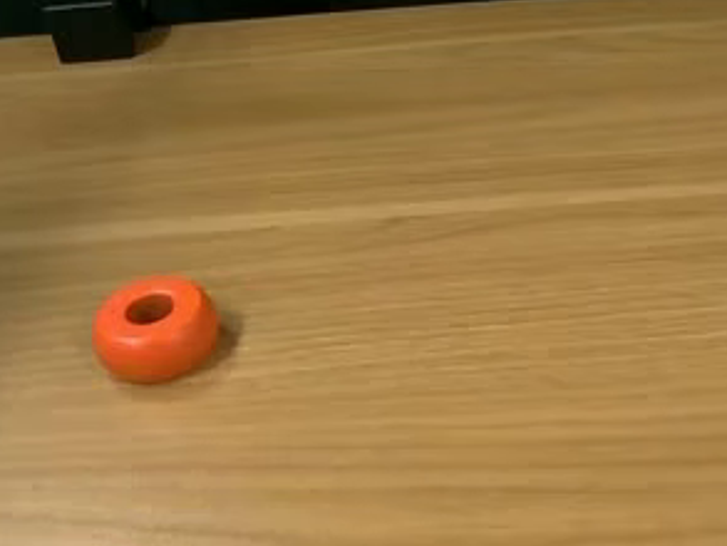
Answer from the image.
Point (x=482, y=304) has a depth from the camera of 14 inches.
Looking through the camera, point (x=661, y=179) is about 16 inches away.
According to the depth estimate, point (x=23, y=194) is 19 inches from the camera.
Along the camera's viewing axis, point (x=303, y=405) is 13 inches out.
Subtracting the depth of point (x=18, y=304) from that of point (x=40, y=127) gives 5 inches.
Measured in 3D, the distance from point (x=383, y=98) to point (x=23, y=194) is 7 inches.
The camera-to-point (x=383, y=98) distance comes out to 20 inches.
